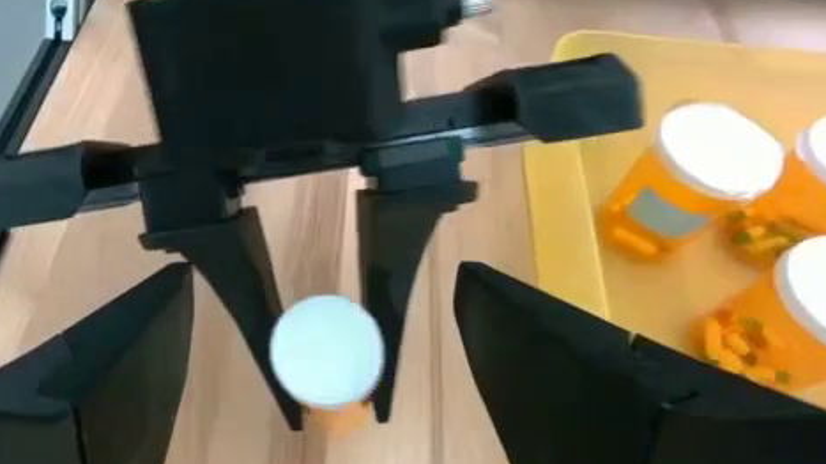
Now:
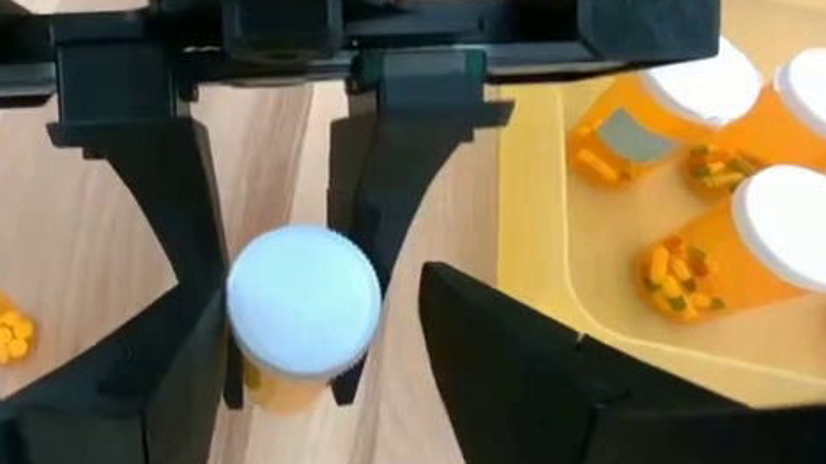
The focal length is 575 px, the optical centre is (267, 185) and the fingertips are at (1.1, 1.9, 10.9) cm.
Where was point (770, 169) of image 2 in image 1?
[812, 238]
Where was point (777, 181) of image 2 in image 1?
[818, 251]
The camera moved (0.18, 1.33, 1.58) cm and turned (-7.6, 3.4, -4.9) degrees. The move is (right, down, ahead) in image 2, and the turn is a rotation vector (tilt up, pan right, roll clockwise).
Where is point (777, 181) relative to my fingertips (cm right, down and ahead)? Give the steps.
Match in image 1: (818, 251)
Lens distortion: small
Corrected for the turn = (818, 251) rotated by (7.6, -3.4, 4.9) degrees = (747, 216)
Shift in y = 216 − 181 = 35 px
Pixels from centre = 216 − 185 = 31 px
Depth = (focal length × move down − pixels from centre × move ahead) ÷ shift = (575 × 1.33 − 31 × 1.58) ÷ 35 = (764.75 − 48.98) ÷ 35 = 715.77 ÷ 35 = 20.5 cm
Right of the camera ≈ 18.4 cm
Down from the camera ≈ -0.1 cm
From the fingertips = (right, down, depth) − fingertips = (18.4, -0.1, 20.5) − (1.1, 1.9, 10.9) = (17.3, -2.0, 9.6) cm
If I closed now, would that point be between the fingertips? no
